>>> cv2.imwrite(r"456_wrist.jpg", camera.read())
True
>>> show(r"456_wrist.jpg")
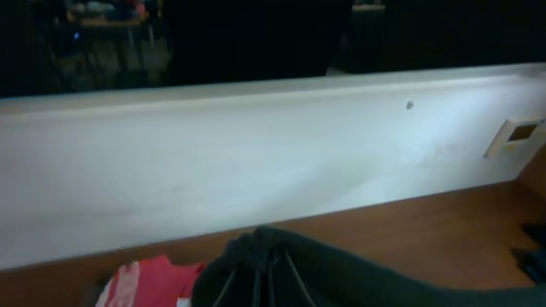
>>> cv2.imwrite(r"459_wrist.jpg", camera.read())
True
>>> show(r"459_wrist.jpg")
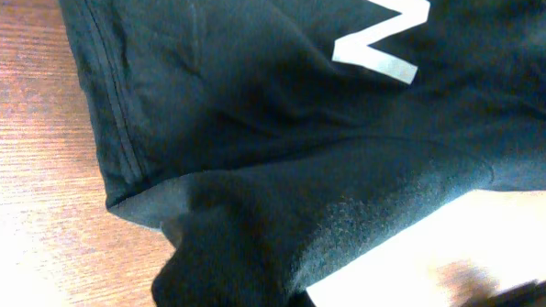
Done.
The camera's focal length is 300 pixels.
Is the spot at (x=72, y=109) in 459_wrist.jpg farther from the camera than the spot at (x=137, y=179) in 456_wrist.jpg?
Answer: No
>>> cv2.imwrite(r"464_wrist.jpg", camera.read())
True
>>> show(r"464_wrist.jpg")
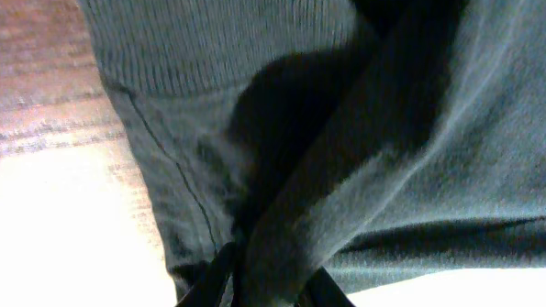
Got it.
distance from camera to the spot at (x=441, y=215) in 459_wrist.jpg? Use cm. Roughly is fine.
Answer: 31 centimetres
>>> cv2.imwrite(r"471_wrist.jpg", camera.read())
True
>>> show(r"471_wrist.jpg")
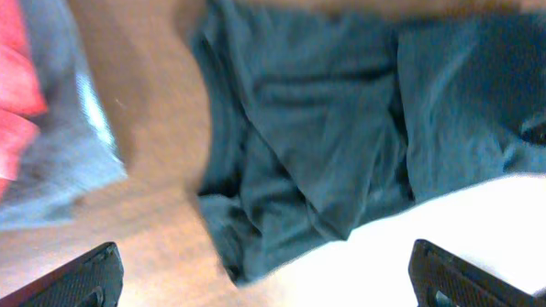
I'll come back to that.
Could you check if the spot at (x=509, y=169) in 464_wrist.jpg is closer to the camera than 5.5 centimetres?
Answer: No
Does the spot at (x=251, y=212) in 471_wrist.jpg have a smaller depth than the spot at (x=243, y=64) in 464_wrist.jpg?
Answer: No
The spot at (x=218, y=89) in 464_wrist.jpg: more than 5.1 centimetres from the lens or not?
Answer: Yes
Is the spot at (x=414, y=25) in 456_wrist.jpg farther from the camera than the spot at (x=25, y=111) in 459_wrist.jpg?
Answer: Yes
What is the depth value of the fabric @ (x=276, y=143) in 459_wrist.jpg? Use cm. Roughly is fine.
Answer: 20 centimetres
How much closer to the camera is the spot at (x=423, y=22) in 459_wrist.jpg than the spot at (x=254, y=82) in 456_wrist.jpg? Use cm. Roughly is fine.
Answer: 35 centimetres
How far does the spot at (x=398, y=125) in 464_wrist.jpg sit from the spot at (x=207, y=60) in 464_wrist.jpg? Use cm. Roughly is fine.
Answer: 5 centimetres
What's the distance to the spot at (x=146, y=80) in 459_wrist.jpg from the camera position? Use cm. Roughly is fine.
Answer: 17 centimetres
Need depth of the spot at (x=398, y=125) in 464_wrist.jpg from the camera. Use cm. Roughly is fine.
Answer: 8 centimetres
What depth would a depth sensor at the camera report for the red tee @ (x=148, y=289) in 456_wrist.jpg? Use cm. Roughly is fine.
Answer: 57 centimetres
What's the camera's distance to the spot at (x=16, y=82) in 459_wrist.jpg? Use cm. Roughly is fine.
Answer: 14 centimetres
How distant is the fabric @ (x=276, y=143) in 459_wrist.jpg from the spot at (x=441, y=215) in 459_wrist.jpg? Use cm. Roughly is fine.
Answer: 21 centimetres
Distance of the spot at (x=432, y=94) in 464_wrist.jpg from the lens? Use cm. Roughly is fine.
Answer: 8 centimetres
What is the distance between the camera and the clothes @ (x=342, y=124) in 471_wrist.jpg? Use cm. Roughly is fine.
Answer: 32 centimetres
